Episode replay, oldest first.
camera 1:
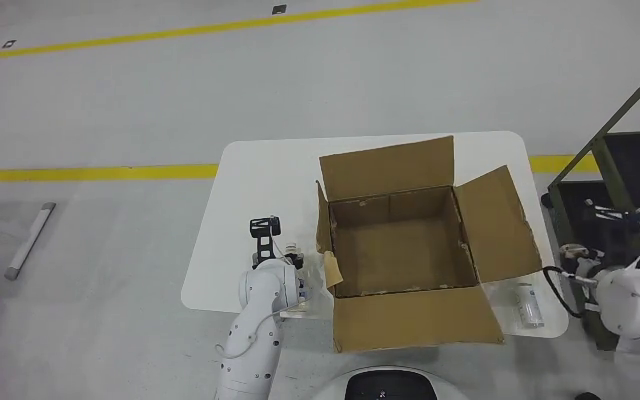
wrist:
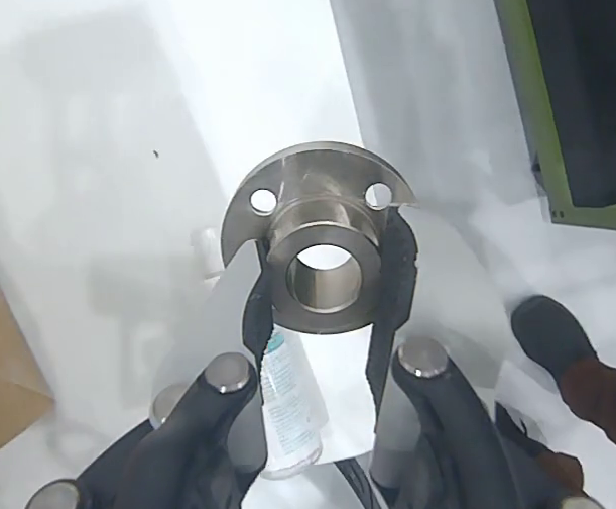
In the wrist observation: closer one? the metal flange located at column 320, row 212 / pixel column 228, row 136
the metal flange located at column 320, row 212

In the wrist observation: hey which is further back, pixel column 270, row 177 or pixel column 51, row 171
pixel column 51, row 171

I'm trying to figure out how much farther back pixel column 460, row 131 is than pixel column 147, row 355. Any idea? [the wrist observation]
about 55.8 centimetres

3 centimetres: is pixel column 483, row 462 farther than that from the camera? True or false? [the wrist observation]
true

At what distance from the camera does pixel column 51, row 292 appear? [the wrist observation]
about 29.5 centimetres

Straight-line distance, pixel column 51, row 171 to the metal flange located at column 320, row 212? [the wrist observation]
about 22.8 centimetres

